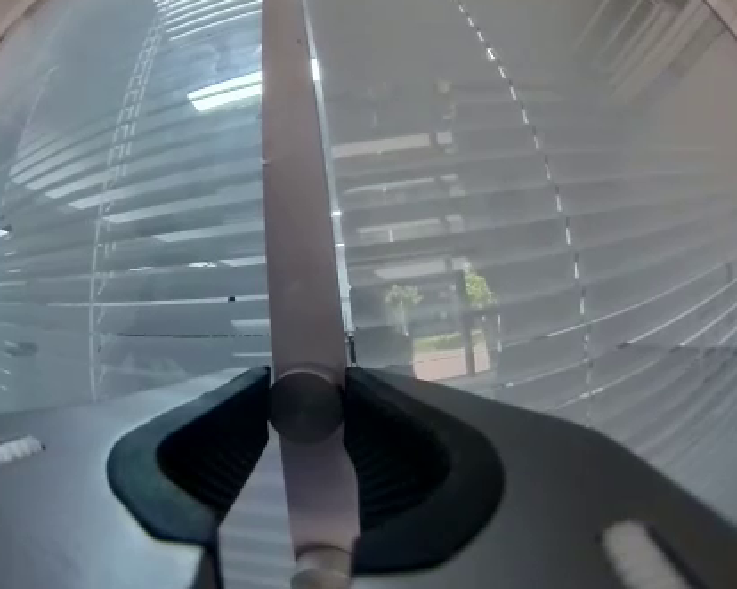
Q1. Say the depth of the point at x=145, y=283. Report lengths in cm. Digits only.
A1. 14.8

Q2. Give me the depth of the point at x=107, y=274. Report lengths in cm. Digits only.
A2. 14.3

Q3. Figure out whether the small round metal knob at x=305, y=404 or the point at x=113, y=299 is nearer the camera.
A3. small round metal knob at x=305, y=404

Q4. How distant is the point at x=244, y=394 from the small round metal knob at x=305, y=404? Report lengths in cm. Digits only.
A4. 2.9

